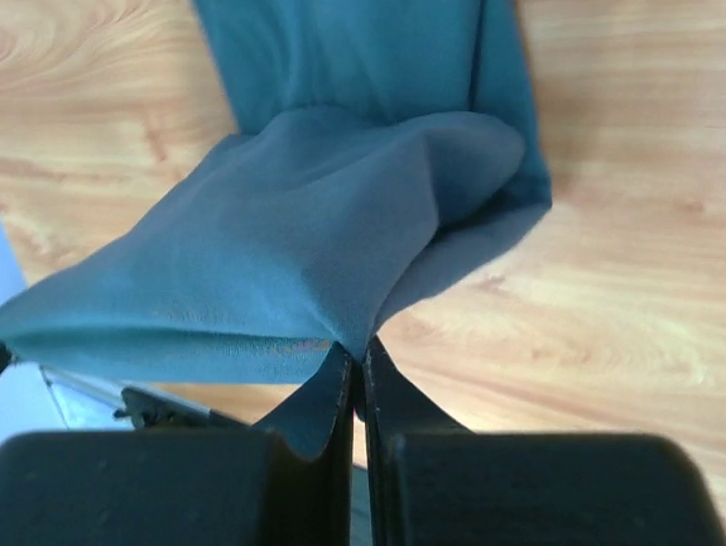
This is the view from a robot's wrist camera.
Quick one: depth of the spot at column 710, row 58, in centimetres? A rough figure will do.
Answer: About 20 centimetres from the camera.
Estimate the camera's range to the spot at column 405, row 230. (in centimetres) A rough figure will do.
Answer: Roughly 18 centimetres.
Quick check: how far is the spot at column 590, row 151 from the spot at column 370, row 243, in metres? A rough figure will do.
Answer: They're about 0.14 metres apart.
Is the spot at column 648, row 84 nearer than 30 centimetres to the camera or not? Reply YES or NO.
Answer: YES
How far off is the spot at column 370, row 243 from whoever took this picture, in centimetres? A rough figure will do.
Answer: The depth is 16 centimetres.
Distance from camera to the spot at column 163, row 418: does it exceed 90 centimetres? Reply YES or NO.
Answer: NO
